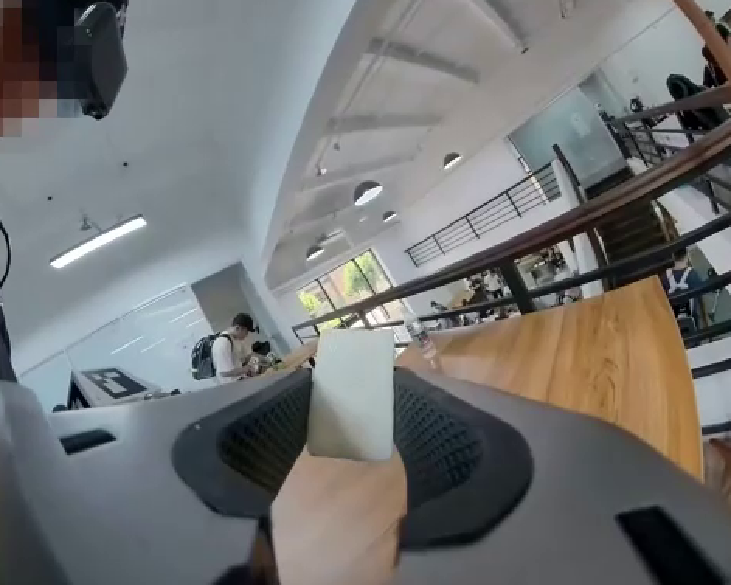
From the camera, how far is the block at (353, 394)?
Roughly 4.3 in.
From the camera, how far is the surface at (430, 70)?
Roughly 107.0 in.
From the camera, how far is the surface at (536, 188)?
Roughly 158.1 in.
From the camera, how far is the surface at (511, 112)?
Roughly 136.0 in.
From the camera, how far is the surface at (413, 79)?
Roughly 112.0 in.
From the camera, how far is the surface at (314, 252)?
Roughly 209.1 in.
